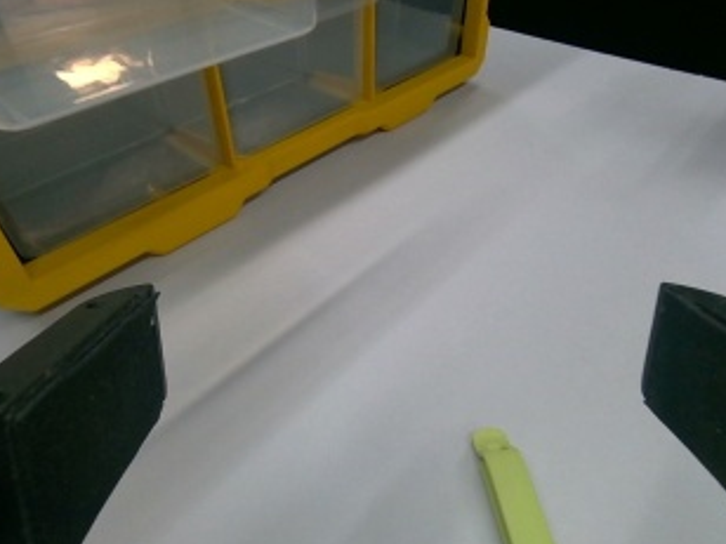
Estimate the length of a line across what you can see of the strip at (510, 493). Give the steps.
Physical size ≈ 1.6 cm
Edges: (489, 501), (534, 486)
Apparent size = √((534 − 489)² + (501 − 486)²) = 47 px
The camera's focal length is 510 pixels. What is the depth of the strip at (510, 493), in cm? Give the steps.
Distance = focal length × physical size / apparent size = 510 × 1.6 / 47 = 17.4 cm
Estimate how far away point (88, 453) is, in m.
0.070
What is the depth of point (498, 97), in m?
0.422
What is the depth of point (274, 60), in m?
0.291
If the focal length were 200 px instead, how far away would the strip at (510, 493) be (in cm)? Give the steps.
Distance = focal length × physical size / apparent size = 200 × 1.6 / 47 = 6.8 cm
